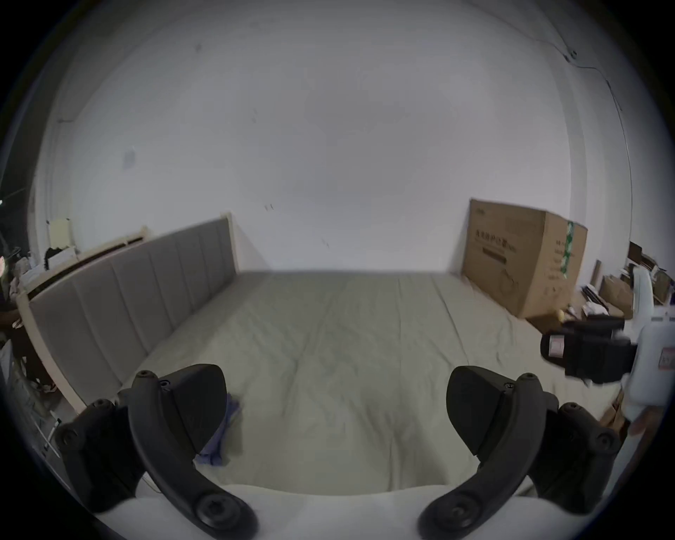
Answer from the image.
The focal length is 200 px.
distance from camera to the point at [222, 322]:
68.7 cm.
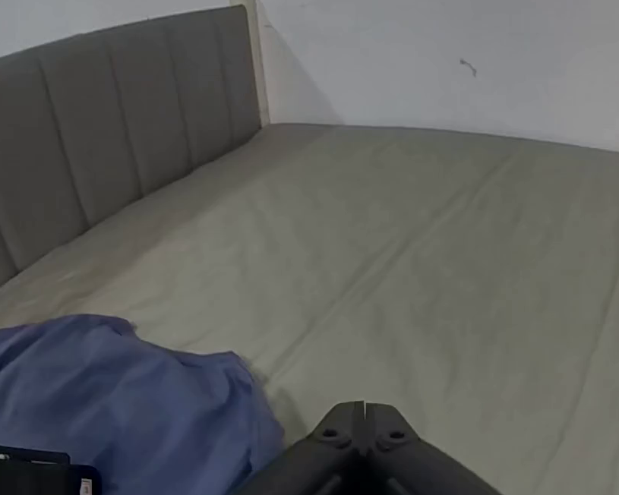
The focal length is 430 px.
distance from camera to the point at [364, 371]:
40.5 cm.
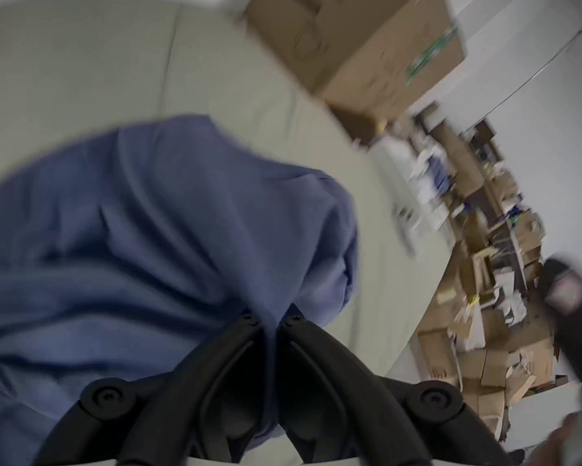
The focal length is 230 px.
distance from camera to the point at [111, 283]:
13.8 cm.
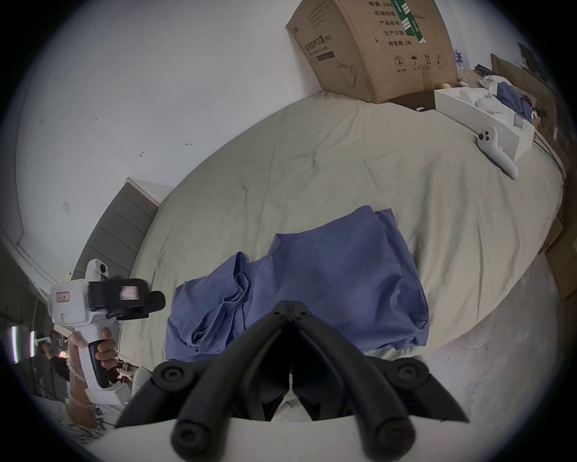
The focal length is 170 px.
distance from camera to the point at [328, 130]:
43.3 cm.
